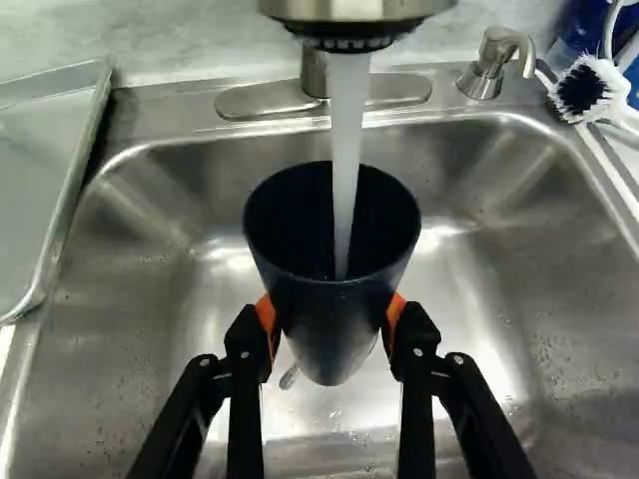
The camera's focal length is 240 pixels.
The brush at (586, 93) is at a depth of 25 centimetres.
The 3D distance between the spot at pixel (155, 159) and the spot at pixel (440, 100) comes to 35 centimetres.
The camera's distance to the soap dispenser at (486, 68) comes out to 27 centimetres.
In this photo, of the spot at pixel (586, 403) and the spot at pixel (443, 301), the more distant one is the spot at pixel (443, 301).
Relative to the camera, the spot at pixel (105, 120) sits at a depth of 28 centimetres.
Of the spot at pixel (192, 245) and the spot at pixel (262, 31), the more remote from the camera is the spot at pixel (192, 245).
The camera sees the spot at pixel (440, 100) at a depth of 29 centimetres.
